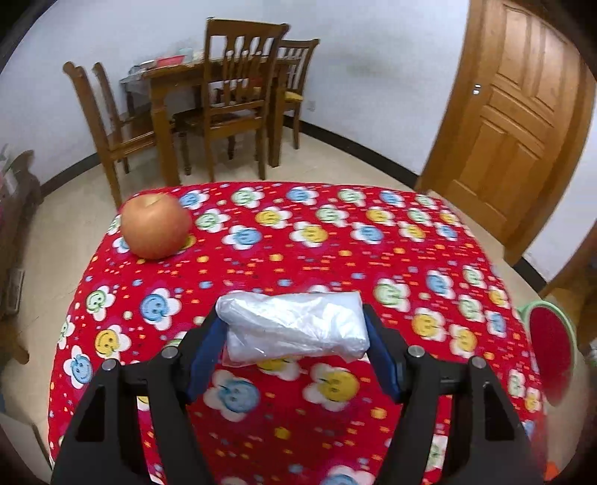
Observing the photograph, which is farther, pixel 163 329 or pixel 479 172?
pixel 479 172

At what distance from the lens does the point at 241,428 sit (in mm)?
119

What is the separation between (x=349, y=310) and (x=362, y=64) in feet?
6.151

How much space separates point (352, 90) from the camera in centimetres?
145.2

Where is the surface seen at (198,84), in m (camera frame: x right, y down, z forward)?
(-0.422, -0.705, 0.746)

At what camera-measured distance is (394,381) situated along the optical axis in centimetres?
6.5

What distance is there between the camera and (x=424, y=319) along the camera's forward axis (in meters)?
0.191

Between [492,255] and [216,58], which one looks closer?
[216,58]

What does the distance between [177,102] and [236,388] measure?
2306 millimetres

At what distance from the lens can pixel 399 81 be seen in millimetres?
1163

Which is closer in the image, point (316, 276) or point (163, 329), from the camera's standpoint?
point (163, 329)

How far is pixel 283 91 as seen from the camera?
112.0 cm

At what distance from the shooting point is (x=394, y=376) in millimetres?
67

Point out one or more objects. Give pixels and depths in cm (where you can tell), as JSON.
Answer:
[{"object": "red flowered tablecloth", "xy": [298, 238], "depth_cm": 25.0}, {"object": "crumpled clear plastic bag", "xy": [295, 327]}, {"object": "apple", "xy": [157, 225], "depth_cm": 18.6}]

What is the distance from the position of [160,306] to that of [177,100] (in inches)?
87.46

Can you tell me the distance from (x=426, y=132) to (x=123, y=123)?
6.962 feet

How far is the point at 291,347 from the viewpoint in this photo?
98 millimetres

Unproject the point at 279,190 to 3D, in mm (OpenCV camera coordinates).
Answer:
(-23, -79, 310)
